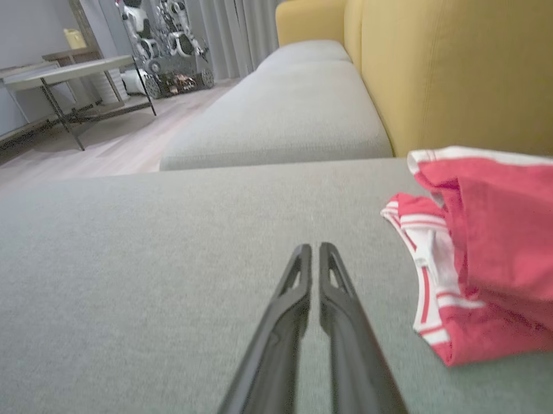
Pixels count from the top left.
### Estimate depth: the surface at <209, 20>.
3.437 m from the camera.

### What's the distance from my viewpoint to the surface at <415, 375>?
Looks like 0.164 m.

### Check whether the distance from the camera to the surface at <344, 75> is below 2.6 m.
Yes

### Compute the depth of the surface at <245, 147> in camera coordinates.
I'd say 0.664 m.

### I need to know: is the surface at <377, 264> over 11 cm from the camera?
Yes

